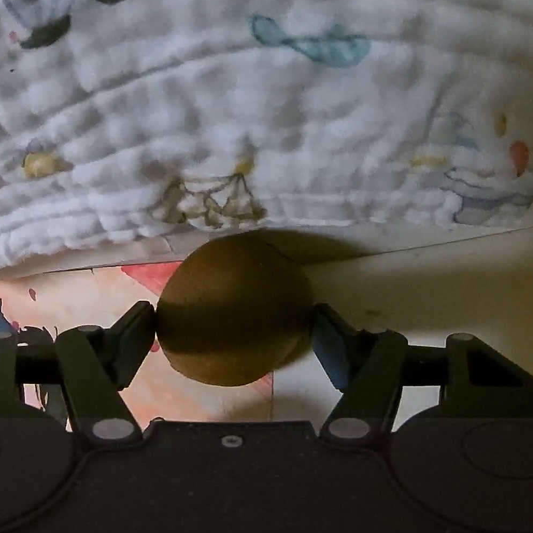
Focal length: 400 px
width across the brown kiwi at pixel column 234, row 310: 5 centimeters
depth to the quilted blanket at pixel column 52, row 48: 7 centimeters
